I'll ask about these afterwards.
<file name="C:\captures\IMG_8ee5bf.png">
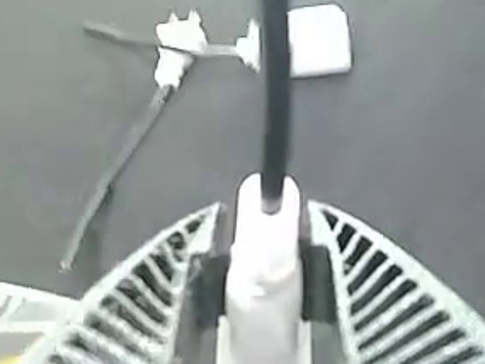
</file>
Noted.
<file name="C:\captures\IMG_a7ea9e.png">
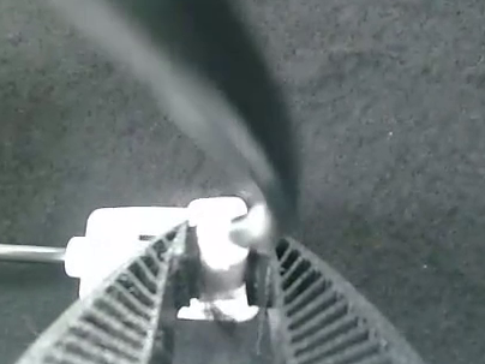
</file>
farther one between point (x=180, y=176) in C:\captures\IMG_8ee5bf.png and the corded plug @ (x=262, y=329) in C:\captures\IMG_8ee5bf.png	Point (x=180, y=176) in C:\captures\IMG_8ee5bf.png.
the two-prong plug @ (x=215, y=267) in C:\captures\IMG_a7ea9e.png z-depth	125 mm.
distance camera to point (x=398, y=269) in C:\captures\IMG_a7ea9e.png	153 mm.
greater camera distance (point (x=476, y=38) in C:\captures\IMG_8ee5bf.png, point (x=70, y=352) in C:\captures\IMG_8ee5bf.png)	Point (x=476, y=38) in C:\captures\IMG_8ee5bf.png.
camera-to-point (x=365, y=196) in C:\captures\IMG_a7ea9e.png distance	157 mm.
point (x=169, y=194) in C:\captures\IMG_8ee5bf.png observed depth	367 mm.
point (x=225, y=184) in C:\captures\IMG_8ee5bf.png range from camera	360 mm.
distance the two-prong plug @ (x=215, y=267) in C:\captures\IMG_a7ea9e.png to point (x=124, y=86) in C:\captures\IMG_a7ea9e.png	76 mm.
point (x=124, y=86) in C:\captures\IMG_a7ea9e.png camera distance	174 mm.
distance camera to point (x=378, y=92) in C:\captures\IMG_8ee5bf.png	372 mm.
